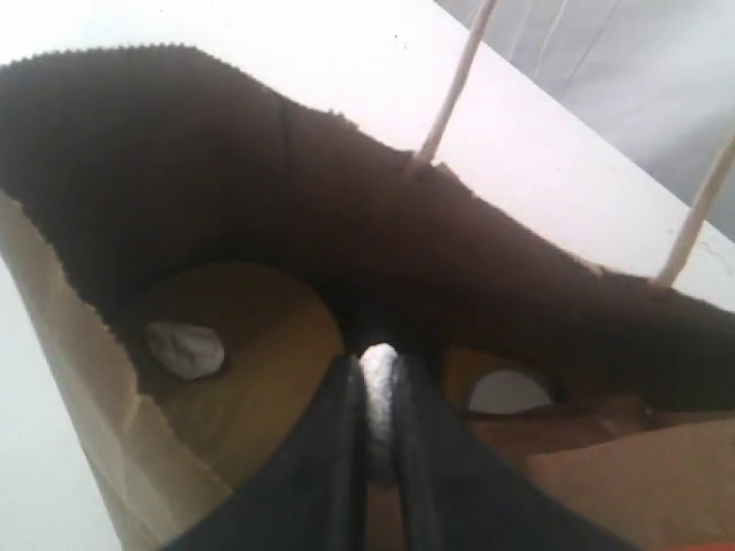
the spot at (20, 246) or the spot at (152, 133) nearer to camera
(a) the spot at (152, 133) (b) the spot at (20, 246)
b
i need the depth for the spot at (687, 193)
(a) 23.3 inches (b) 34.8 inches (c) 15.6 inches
a
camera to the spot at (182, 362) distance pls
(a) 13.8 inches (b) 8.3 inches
b
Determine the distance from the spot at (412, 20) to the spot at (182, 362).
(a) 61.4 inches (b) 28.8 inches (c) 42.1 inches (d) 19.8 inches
d
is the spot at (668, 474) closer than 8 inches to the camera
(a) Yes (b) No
a
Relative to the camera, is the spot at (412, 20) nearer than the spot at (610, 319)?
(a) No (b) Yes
a
